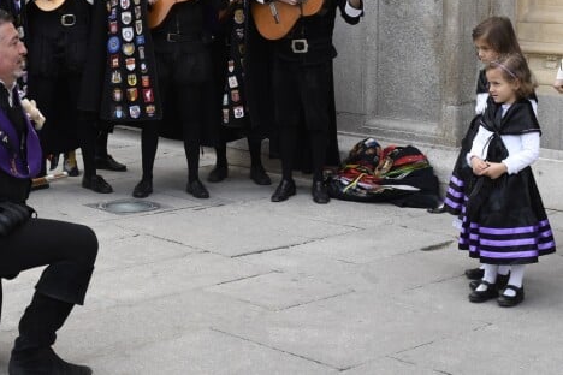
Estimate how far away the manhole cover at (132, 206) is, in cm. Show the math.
Opposite edges: (96, 206), (160, 206)
Physical size ≈ 40.9 cm
Size in pixels = 160 − 96 = 64 px
Focal length ≈ 1300 px
Distance from the camera = focal length × physical size ÷ size in pixels = 1300 × 40.9 ÷ 64 = 830.8 cm
